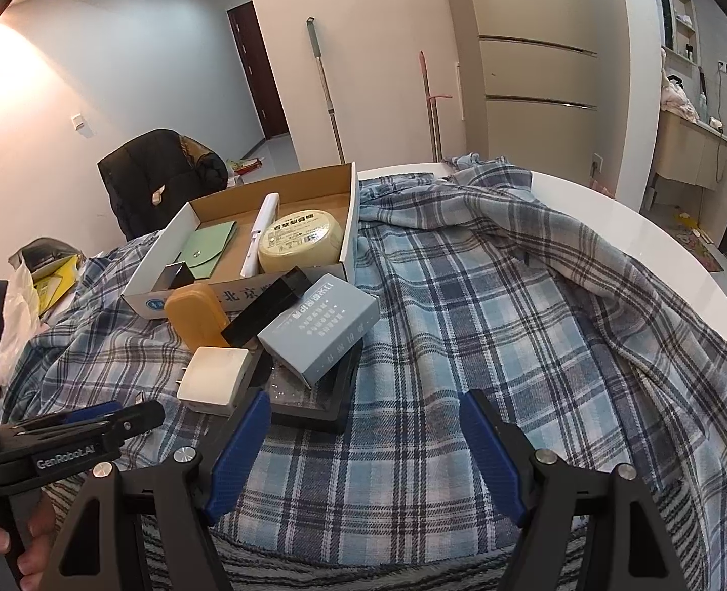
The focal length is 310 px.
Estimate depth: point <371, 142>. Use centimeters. Estimated at 154.3 cm.
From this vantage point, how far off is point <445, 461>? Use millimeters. 143 mm.
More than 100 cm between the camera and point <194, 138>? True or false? true
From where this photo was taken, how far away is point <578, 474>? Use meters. 0.059 m.
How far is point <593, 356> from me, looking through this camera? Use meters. Its depth is about 0.164 m.
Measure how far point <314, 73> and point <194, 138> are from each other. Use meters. About 1.803 m, straight-line.
